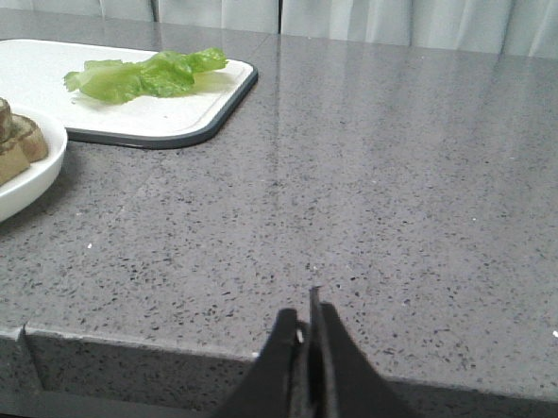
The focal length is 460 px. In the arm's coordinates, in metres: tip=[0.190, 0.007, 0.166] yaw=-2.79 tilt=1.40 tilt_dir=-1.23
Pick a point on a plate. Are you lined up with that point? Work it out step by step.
Plate: pixel (28, 179)
Going straight down, the gripper lands: below the picture
Gap right in the picture ≈ -0.147 m
Gap up in the picture ≈ 0.141 m
Picture right, in the arm's axes = (cos(yaw), sin(yaw)) = (cos(-2.79), sin(-2.79)) = (-0.939, -0.344)
Picture up, in the arm's axes = (-sin(yaw), cos(yaw)) = (0.344, -0.939)
Move = gap right * picture right + gap up * picture up = -0.147 * (-0.939, -0.344) + 0.141 * (0.344, -0.939) = (0.187, -0.082) m
Goal = tip + move = (0.190, 0.007) + (0.187, -0.082) = (0.377, -0.075) m
Distance to move = sqrt(0.187^2 + (-0.082)^2) = 0.204 m
Lined up (within 0.02 m)? 0.204 >= 0.02, so no
